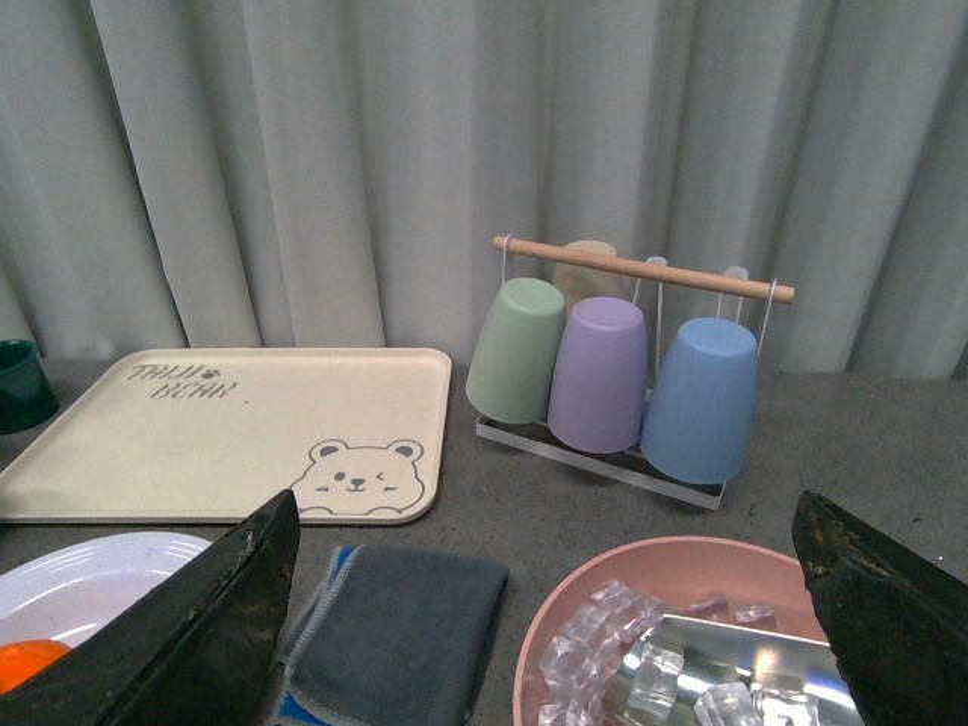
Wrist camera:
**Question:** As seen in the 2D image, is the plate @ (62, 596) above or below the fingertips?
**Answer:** below

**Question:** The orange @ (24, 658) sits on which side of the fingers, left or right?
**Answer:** left

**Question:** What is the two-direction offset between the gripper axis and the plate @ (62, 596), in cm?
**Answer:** 29.0 cm to the left, 26.0 cm down

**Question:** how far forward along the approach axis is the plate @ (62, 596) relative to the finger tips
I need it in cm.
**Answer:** approximately 19.2 cm

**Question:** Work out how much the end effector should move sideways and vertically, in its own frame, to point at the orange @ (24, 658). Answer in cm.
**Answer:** 25.3 cm to the left, 22.2 cm down

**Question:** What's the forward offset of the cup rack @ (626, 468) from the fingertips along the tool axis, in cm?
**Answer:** approximately 32.7 cm

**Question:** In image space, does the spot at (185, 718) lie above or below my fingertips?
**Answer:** below

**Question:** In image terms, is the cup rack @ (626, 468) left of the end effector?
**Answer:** no

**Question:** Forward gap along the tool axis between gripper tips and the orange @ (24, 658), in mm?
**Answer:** approximately 122 mm

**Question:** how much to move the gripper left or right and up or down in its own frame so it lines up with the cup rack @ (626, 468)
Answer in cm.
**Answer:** 11.2 cm to the right, 25.9 cm down

